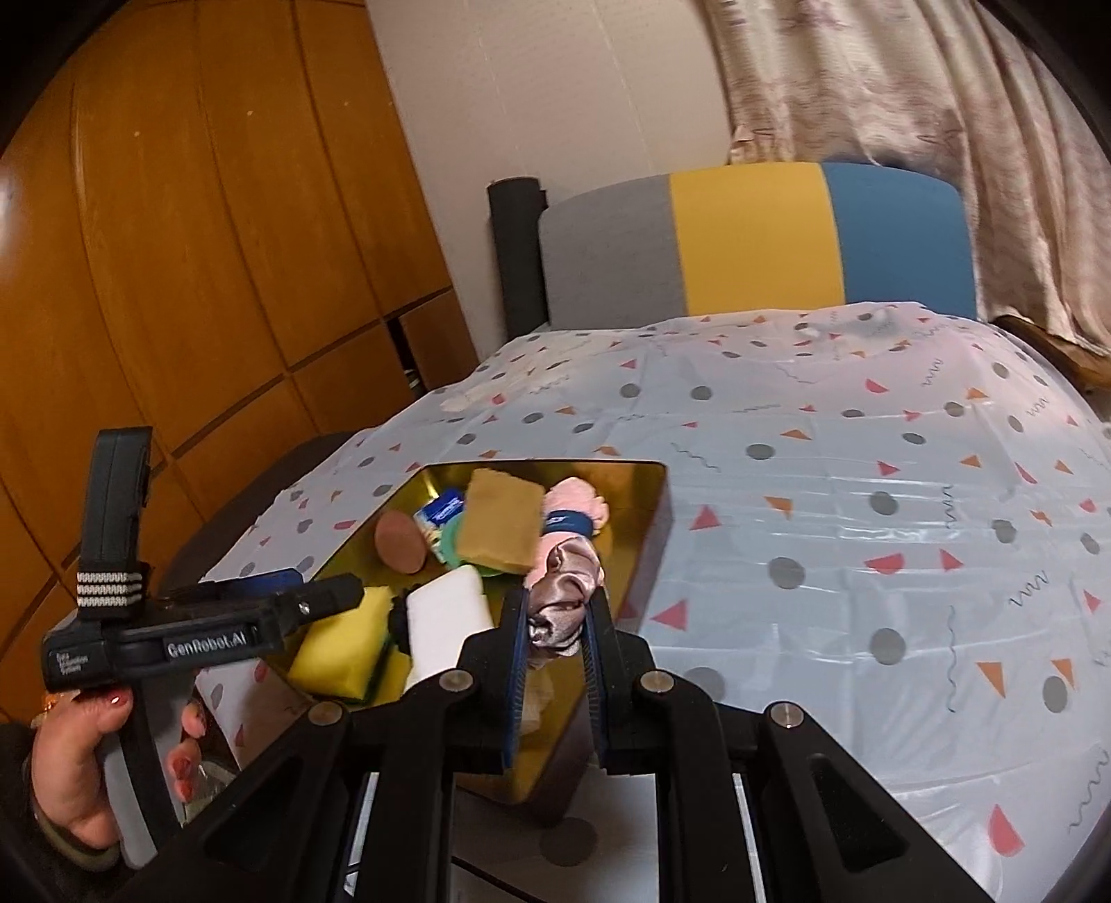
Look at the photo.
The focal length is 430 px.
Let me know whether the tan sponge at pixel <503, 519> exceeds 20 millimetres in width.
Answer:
yes
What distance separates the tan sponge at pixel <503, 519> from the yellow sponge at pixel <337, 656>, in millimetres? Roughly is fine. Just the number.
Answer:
175
